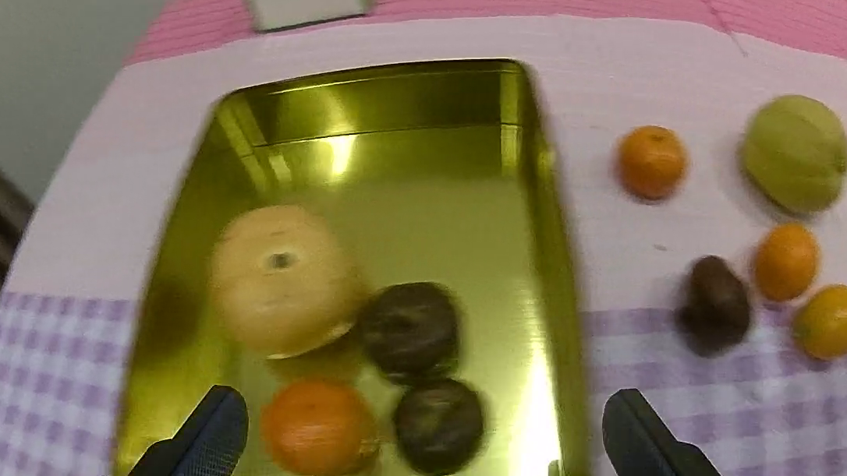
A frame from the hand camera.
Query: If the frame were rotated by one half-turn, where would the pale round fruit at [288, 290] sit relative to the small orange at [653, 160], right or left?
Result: Right.
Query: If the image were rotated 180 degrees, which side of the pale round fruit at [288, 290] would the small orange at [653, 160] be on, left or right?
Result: Left.
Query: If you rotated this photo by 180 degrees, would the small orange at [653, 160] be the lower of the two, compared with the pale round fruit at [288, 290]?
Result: Yes.
